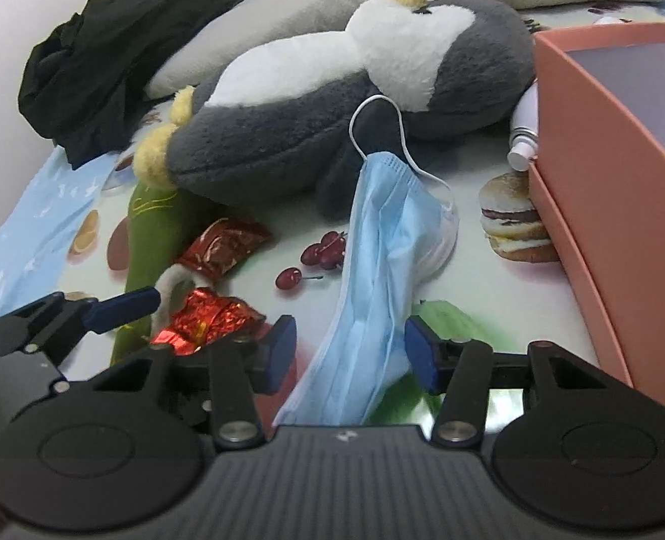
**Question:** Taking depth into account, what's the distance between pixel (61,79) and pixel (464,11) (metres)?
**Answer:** 0.644 metres

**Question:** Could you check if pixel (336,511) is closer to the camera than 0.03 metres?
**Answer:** No

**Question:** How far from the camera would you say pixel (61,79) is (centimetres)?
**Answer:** 46.1 centimetres

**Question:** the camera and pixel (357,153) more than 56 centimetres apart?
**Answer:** No

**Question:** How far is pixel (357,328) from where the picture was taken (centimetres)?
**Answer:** 18.0 centimetres

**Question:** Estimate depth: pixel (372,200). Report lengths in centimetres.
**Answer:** 20.6 centimetres

